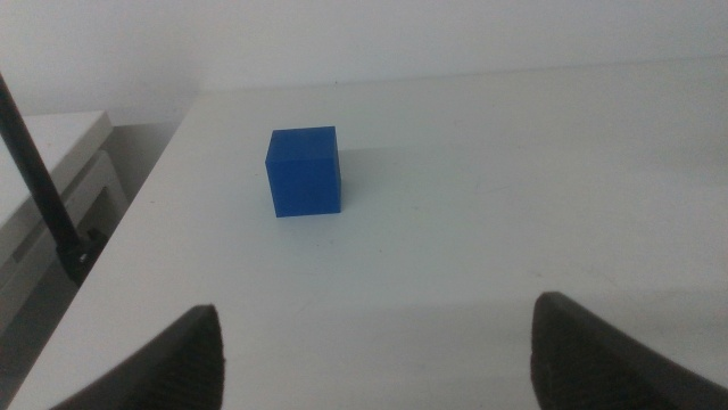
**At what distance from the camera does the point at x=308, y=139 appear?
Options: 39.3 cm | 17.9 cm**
39.3 cm

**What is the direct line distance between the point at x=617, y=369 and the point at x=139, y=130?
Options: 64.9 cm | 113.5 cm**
64.9 cm

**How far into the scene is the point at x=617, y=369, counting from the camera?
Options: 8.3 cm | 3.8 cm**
8.3 cm

